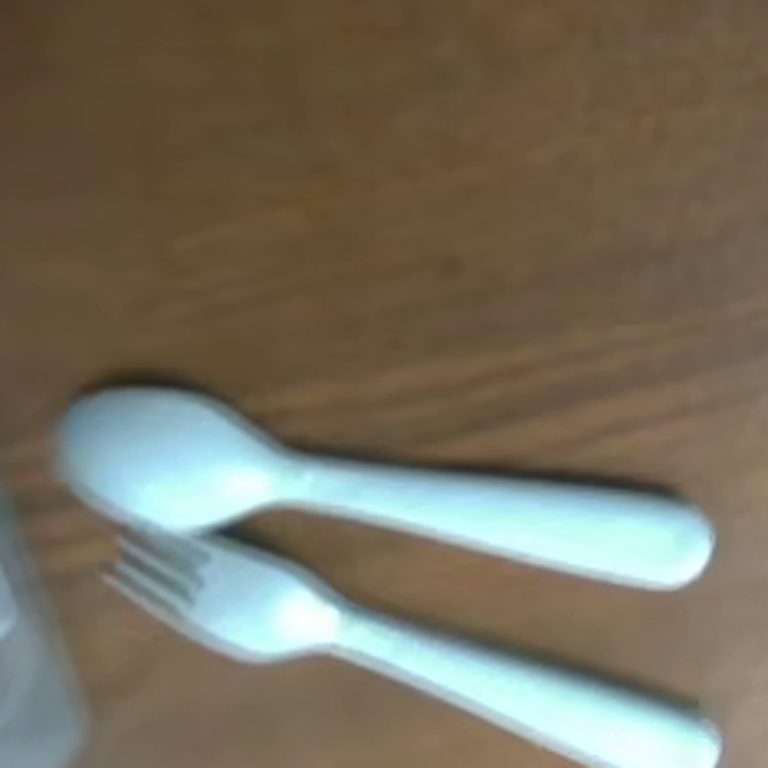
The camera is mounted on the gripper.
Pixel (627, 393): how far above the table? 0 millimeters.
